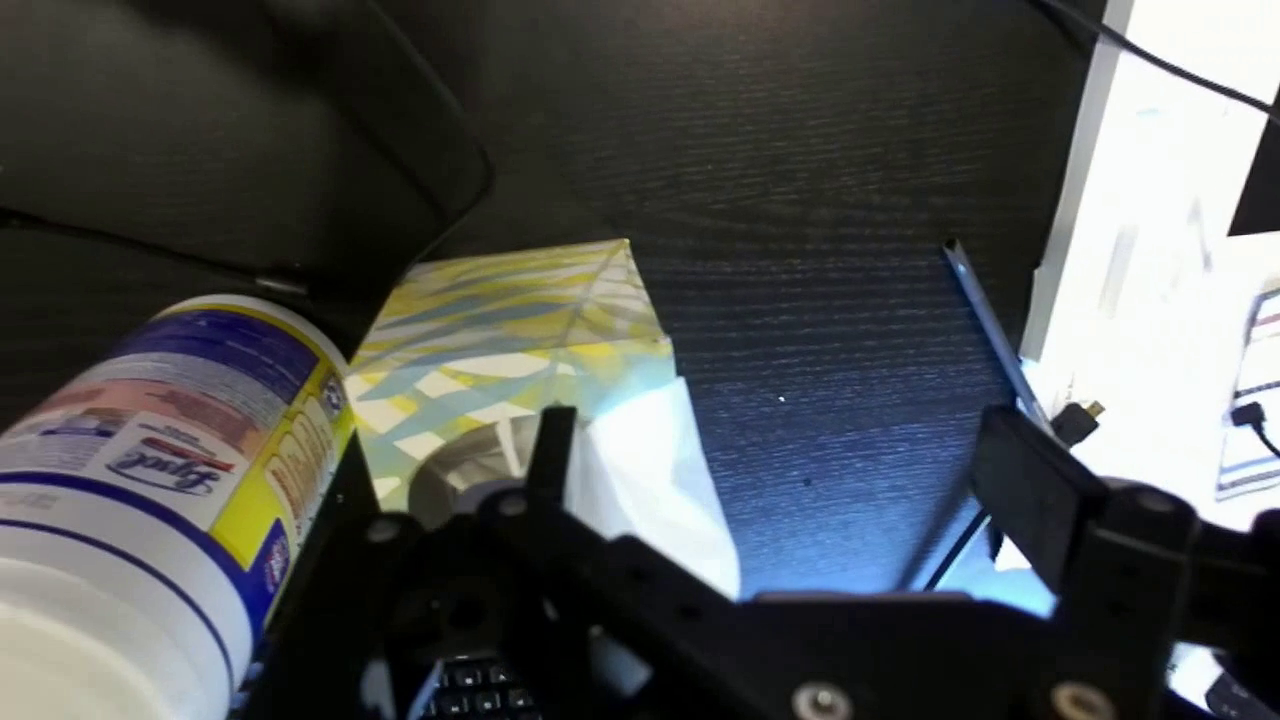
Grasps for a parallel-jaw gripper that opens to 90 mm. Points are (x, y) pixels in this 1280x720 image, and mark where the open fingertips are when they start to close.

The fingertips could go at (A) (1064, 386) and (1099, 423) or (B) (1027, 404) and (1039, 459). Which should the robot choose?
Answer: A

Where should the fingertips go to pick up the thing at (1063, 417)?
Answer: [[1047, 458], [1101, 362]]

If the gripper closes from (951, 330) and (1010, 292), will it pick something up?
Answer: Yes

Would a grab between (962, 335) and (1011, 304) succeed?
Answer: Yes

